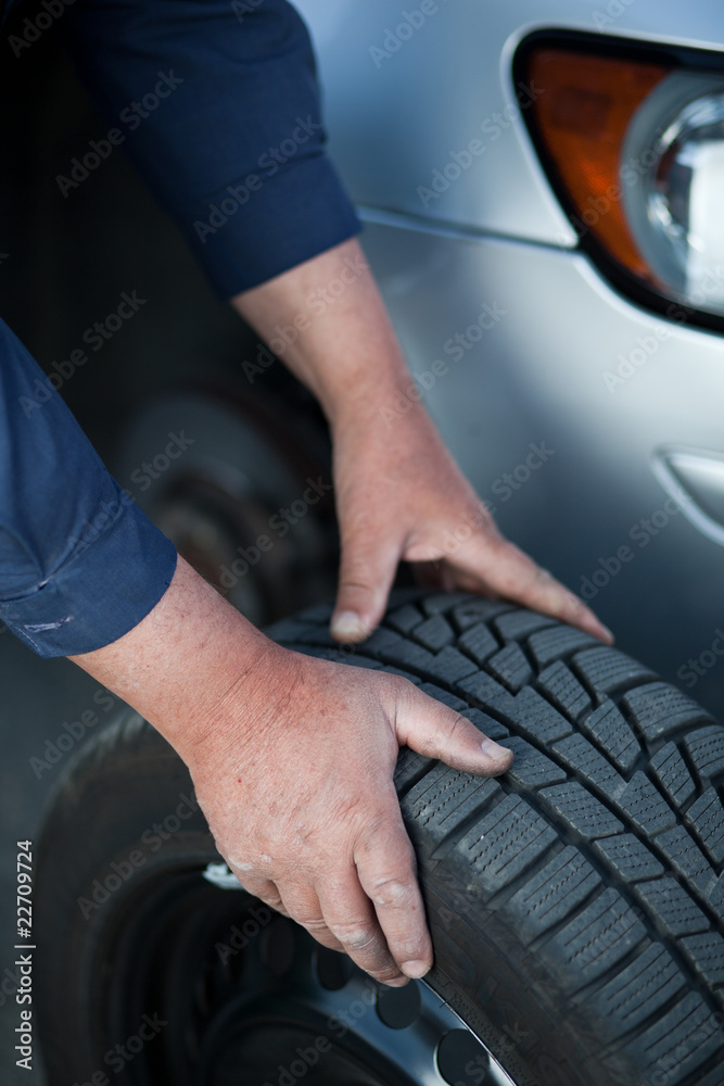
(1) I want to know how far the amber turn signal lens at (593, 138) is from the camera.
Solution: 36.8 inches.
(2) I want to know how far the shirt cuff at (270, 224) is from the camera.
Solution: 40.8 inches.
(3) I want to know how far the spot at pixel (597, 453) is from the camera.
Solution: 39.6 inches.
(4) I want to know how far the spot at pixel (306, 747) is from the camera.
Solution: 31.5 inches.
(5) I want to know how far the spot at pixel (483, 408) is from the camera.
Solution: 41.5 inches.
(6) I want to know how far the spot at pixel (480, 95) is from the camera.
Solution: 38.1 inches.
